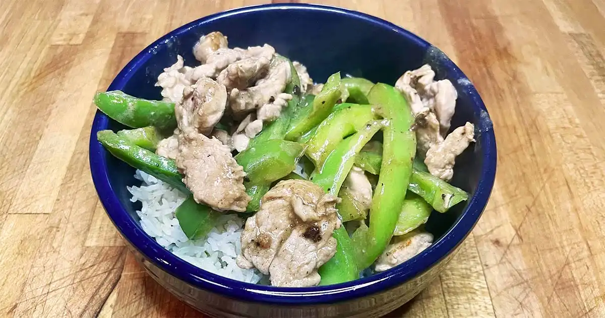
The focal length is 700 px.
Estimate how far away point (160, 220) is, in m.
0.28
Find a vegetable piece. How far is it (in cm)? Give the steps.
Pixel: (388, 175)
Edge pixels: (366, 266), (399, 94)
Size in the image = √((399 - 366)² + (266 - 94)²) = 175 px
Real size ≈ 6.7 cm
Distance = focal length · real size / size in the image = 700 · 6.7 / 175 = 26.8 cm
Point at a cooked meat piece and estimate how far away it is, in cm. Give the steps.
Pixel: (291, 234)
Edge pixels: (271, 284), (315, 186)
Size in the image = √((315 - 271)² + (284 - 186)²) = 107 px
Real size ≈ 3.8 cm
Distance = focal length · real size / size in the image = 700 · 3.8 / 107 = 24.9 cm
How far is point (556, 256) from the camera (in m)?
0.31
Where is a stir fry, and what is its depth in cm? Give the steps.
Pixel: (297, 159)
Edge pixels: (94, 102), (466, 196)
Size in the image = √((466 - 94)² + (196 - 102)²) = 384 px
Real size ≈ 15.0 cm
Distance = focal length · real size / size in the image = 700 · 15.0 / 384 = 27.3 cm
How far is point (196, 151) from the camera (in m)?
0.26
